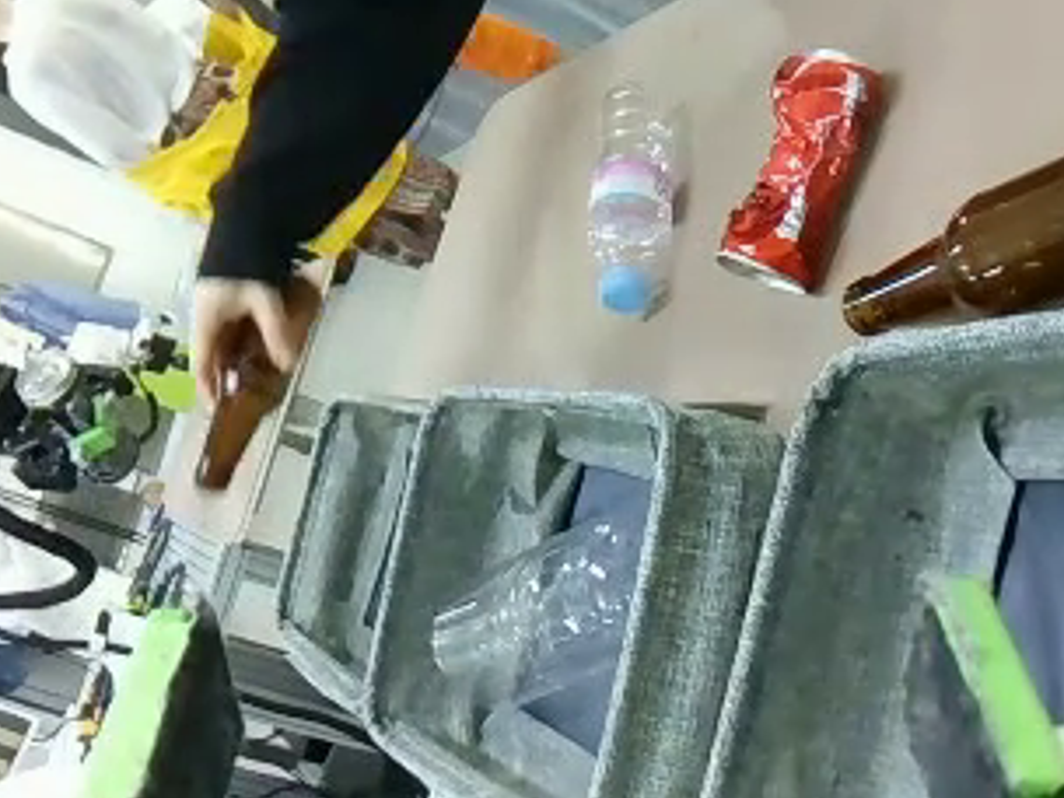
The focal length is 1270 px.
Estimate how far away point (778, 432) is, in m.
0.635
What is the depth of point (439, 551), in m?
0.782
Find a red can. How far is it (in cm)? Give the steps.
Pixel: (778, 239)
Endpoints: (763, 283), (839, 54)
Span in the image = √((839 - 763)² + (283 - 54)²) = 241 px
True span ≈ 12.7 cm
Distance = focal length · true span / span in the image = 1270 · 12.7 / 241 = 66.9 cm
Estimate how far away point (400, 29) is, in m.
0.918
